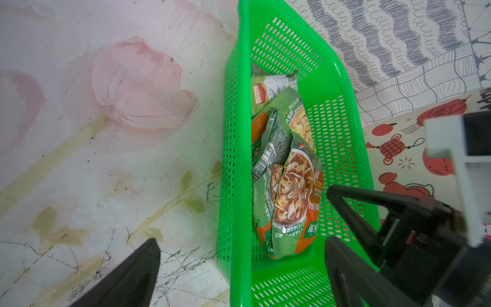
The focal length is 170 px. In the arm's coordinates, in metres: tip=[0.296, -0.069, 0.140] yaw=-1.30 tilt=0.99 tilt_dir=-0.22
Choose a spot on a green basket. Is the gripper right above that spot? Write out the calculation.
Green basket: at (278, 42)
Spot straight below the gripper: (178, 233)
Offset right in the picture ≈ 0.103 m
Offset up in the picture ≈ 0.263 m
Picture right, in the arm's axes = (cos(yaw), sin(yaw)) = (cos(-1.30), sin(-1.30)) = (0.267, -0.964)
Picture up, in the arm's axes = (-sin(yaw), cos(yaw)) = (0.964, 0.267)
Move = offset right × picture right + offset up × picture up = 0.103 × (0.267, -0.964) + 0.263 × (0.964, 0.267) = (0.281, -0.029) m
New position = tip + move = (0.296, -0.069) + (0.281, -0.029) = (0.577, -0.098) m
Distance to move = √(0.281² + (-0.029)²) = 0.282 m
Lined up (within 0.02 m)? 0.282 ≥ 0.02, so no
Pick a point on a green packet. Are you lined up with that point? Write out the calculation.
Green packet: at (266, 85)
Spot straight below the gripper: (178, 233)
Offset right in the picture ≈ 0.076 m
Offset up in the picture ≈ 0.171 m
Picture right, in the arm's axes = (cos(yaw), sin(yaw)) = (cos(-1.30), sin(-1.30)) = (0.267, -0.964)
Picture up, in the arm's axes = (-sin(yaw), cos(yaw)) = (0.964, 0.267)
Move = offset right × picture right + offset up × picture up = 0.076 × (0.267, -0.964) + 0.171 × (0.964, 0.267) = (0.185, -0.028) m
New position = tip + move = (0.296, -0.069) + (0.185, -0.028) = (0.481, -0.097) m
Distance to move = √(0.185² + (-0.028)²) = 0.187 m
Lined up (within 0.02 m)? 0.187 ≥ 0.02, so no
